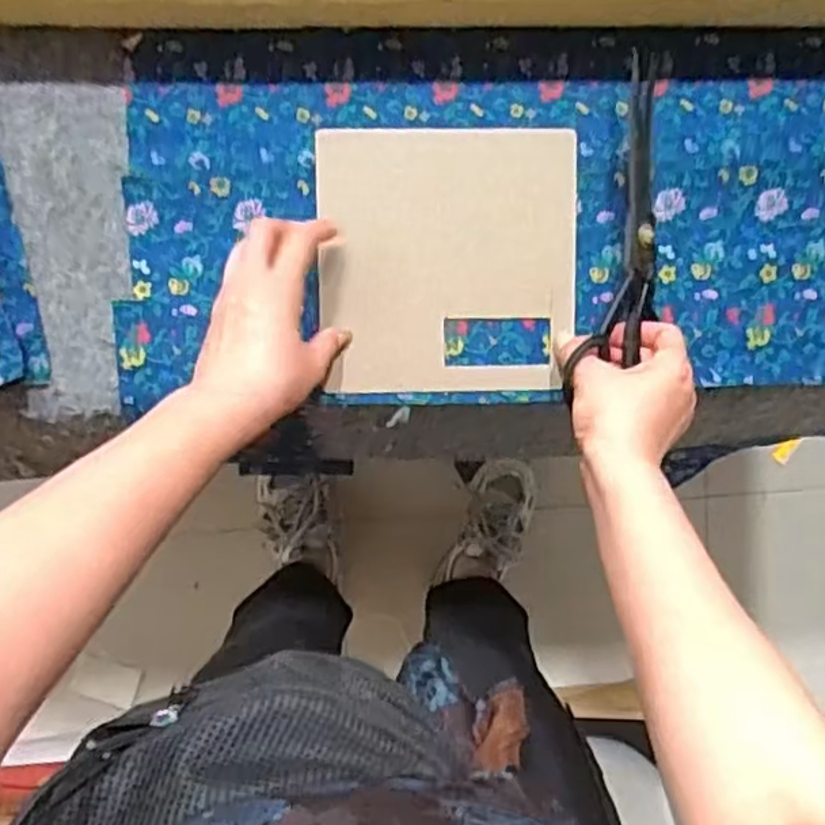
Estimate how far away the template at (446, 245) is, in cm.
59.5
